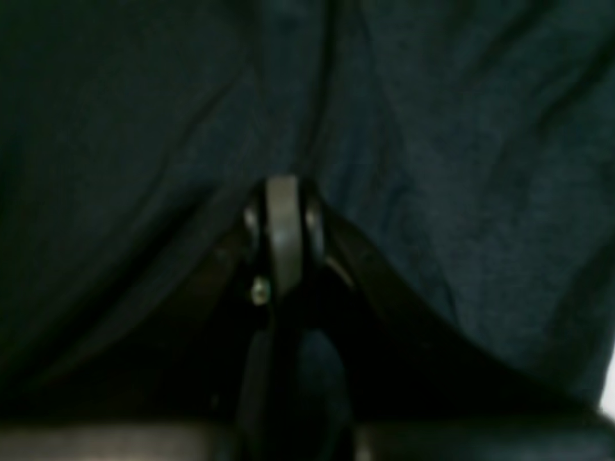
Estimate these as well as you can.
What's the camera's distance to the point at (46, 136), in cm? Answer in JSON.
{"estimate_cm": 14.4}
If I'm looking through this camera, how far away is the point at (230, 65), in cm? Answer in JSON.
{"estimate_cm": 14.1}
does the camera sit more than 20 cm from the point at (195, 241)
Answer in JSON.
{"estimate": false}
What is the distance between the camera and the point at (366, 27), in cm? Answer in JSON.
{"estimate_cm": 13.6}
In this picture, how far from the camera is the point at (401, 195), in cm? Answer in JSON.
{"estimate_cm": 12.8}
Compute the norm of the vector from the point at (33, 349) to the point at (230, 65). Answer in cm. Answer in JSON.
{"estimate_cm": 13.6}
